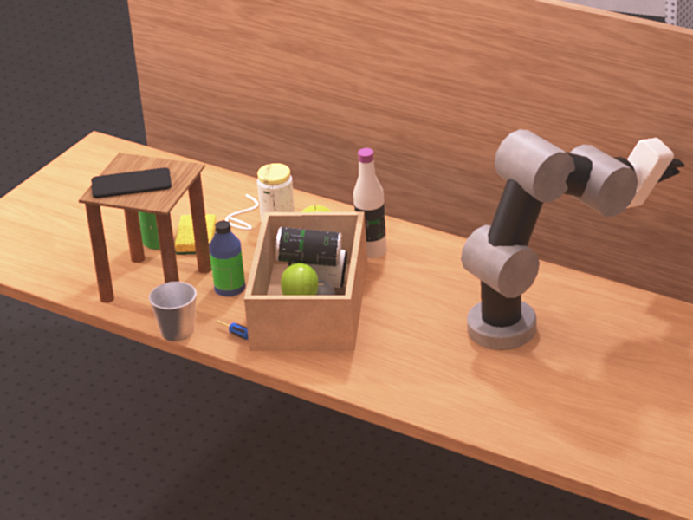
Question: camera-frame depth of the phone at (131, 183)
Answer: 3.92 meters.

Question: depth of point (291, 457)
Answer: 4.62 meters.

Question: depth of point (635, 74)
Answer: 3.94 meters.

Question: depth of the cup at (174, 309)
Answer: 3.85 meters.

